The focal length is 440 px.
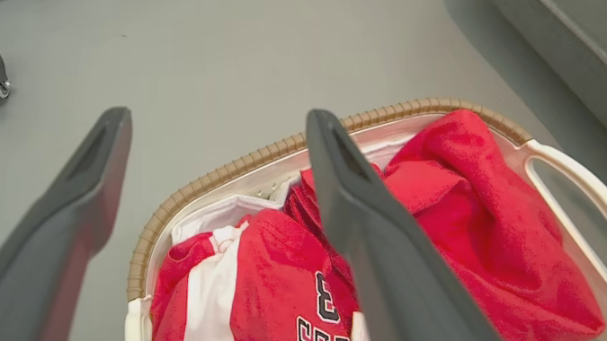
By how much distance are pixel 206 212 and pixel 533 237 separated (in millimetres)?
204

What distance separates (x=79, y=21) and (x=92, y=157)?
0.521 meters

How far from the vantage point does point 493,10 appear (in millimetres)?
591

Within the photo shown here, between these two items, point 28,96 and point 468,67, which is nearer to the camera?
point 28,96

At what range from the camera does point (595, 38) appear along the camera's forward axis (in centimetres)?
42.8

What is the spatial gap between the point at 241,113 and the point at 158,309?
260 mm

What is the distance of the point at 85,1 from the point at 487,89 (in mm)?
510

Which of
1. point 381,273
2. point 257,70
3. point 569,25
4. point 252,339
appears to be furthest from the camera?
point 257,70

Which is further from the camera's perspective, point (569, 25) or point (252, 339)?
point (569, 25)

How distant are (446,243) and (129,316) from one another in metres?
0.216

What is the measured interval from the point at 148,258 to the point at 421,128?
0.223 metres

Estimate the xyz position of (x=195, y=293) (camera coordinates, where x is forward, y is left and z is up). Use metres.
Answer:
(0.276, 0.066, -0.076)

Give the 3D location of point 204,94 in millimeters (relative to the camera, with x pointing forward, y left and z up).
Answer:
(490, 111, 87)

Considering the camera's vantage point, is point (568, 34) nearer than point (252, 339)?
No

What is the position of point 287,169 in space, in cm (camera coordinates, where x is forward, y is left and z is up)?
(33.1, 1.2, 0.2)

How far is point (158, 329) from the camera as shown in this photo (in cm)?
26.4

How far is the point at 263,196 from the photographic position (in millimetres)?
338

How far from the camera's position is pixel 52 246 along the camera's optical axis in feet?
0.212

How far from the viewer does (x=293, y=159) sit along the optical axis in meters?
0.325

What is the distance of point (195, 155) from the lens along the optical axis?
461mm

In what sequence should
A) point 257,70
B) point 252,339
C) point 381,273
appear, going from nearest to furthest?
point 381,273
point 252,339
point 257,70

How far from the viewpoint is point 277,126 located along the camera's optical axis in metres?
0.488

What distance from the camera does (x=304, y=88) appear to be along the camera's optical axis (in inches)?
20.09
